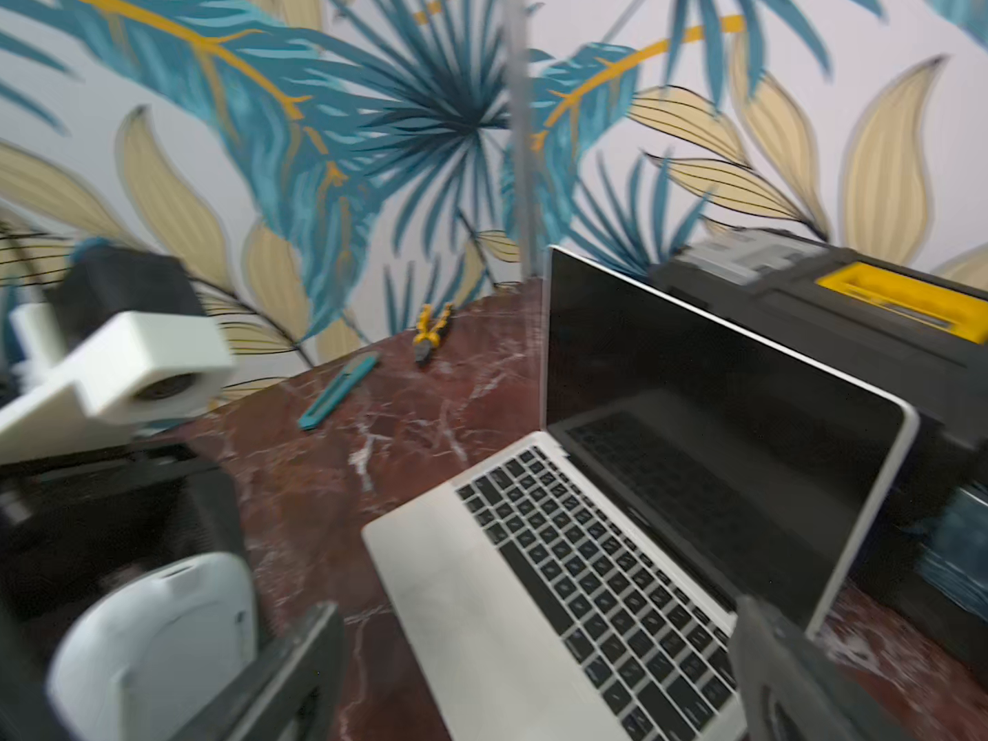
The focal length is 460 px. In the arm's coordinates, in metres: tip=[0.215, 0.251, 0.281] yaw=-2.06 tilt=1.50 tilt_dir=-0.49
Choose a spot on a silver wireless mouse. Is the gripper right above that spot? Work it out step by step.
Silver wireless mouse: at (150, 642)
Where the gripper would land: below the picture
Error right in the picture ≈ -0.115 m
Error up in the picture ≈ 0.020 m
Picture right, in the arm's axes = (cos(yaw), sin(yaw)) = (cos(-2.06), sin(-2.06)) = (-0.470, -0.883)
Picture up, in the arm's axes = (-sin(yaw), cos(yaw)) = (0.883, -0.470)
Move = error right × picture right + error up × picture up = -0.115 × (-0.470, -0.883) + 0.020 × (0.883, -0.470) = (0.072, 0.092) m
Target = tip + move = (0.215, 0.251) + (0.072, 0.092) = (0.287, 0.343) m
Length of the move = √(0.072² + 0.092²) = 0.117 m
Lined up (within 0.02 m)? 0.117 ≥ 0.02, so no
